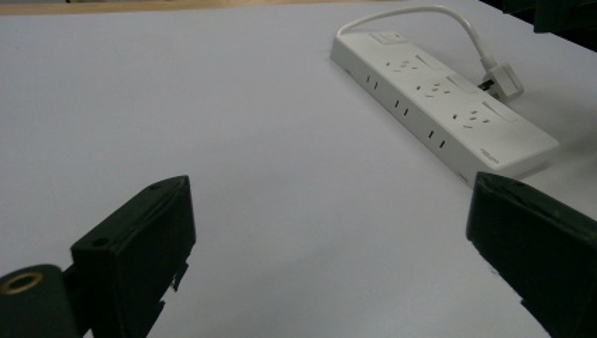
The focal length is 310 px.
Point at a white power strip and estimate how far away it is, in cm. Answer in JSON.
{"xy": [470, 130], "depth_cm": 23.4}
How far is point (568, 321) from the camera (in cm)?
6.3
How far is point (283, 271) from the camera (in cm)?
16.0
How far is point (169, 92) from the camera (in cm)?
25.6
